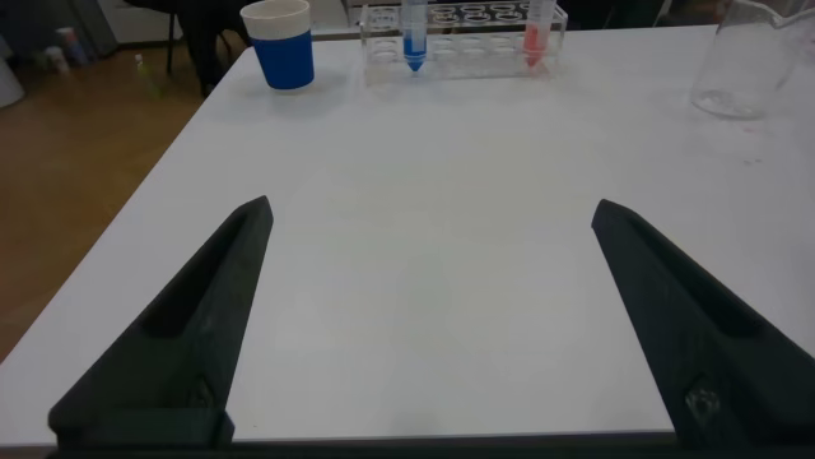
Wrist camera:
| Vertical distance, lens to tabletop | 219 millimetres |
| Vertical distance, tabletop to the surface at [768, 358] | 142 millimetres |
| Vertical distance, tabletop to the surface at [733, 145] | 0 millimetres |
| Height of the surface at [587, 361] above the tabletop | 0 millimetres |
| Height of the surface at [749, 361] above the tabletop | 142 millimetres |
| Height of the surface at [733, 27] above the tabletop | 85 millimetres |
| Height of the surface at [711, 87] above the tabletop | 27 millimetres |
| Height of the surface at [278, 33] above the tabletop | 75 millimetres |
